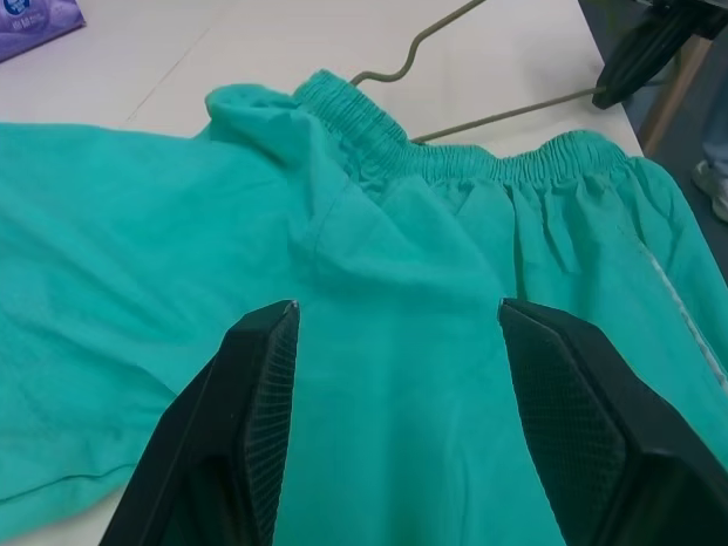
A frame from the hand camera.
Operator: What's the camera depth reading for point (162, 68) (cm)?
Robot: 40.6 centimetres
Operator: Which is at less depth: point (583, 189) or point (4, 527)?
Robot: Point (4, 527)
Operator: Which is farther away in this picture, point (182, 60) or point (634, 339)?
Robot: Point (182, 60)
Operator: i need the depth for point (147, 291)
I need it in cm.
Robot: 21.1 centimetres
Operator: Tell me the distance from the camera to point (92, 200). I need it in cm.
Robot: 22.2 centimetres
Operator: What is the true 3D distance from point (92, 200) to point (162, 68) (cm)?
Robot: 23.9 centimetres
